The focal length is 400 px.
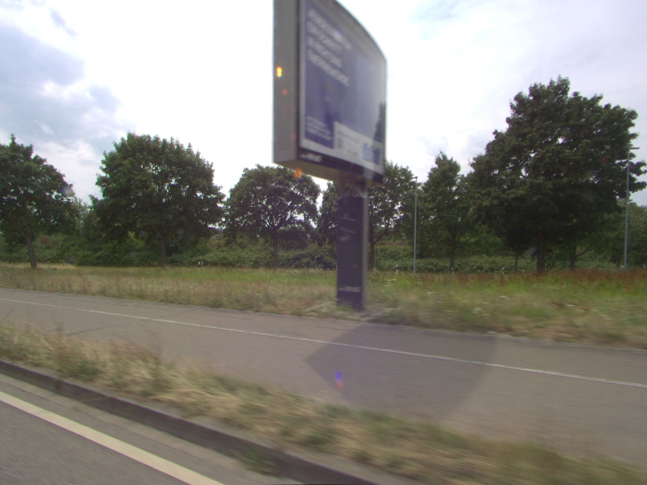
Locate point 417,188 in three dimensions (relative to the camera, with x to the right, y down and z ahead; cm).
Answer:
(1096, -596, 4658)

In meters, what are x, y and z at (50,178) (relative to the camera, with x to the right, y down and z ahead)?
(-24.33, -5.48, 34.80)

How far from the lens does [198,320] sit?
24.1 ft

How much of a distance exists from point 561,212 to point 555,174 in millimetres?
5652

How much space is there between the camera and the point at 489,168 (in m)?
31.3

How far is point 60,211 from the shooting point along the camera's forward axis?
116ft

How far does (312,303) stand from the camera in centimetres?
908

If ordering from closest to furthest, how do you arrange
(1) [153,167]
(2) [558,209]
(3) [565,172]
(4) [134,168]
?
(3) [565,172] → (2) [558,209] → (4) [134,168] → (1) [153,167]

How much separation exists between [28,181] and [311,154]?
117 feet

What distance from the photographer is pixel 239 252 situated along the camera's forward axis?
70518 mm

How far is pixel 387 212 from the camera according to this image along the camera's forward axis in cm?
4066

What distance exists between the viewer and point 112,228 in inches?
1398

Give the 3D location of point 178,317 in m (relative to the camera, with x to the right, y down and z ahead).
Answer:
(-2.86, 1.42, 7.76)

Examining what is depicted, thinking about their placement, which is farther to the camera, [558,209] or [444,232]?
[444,232]

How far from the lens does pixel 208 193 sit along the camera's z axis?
124ft

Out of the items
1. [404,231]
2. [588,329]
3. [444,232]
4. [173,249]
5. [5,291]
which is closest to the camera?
[588,329]

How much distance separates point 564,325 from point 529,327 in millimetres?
563

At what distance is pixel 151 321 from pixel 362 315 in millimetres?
4004

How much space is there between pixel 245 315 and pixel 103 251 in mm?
68495

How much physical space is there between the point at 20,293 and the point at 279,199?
29.5 m

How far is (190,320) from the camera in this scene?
744cm

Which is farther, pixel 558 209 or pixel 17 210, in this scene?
pixel 17 210

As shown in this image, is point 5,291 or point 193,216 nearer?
point 5,291
